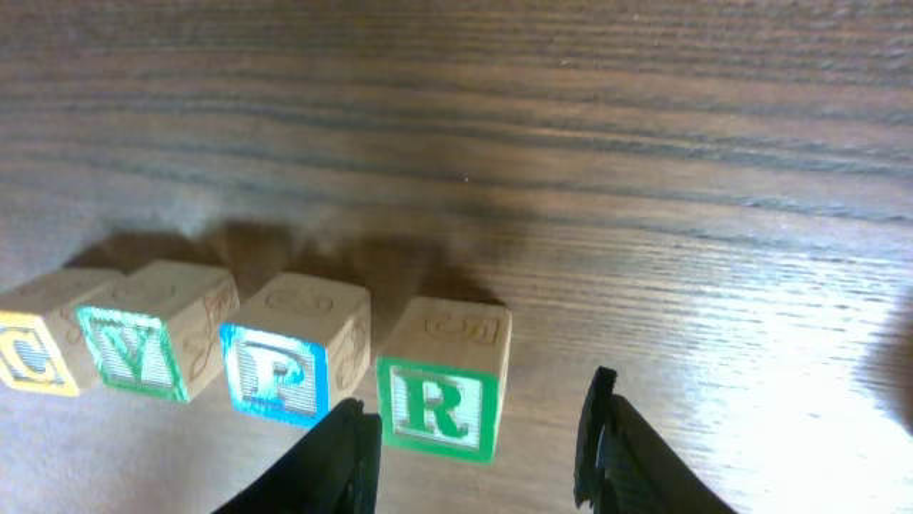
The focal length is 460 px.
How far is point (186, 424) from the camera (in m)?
0.189
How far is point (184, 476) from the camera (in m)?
0.205
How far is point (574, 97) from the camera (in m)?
0.106
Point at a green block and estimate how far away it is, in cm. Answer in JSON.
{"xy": [438, 399], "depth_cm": 11.2}
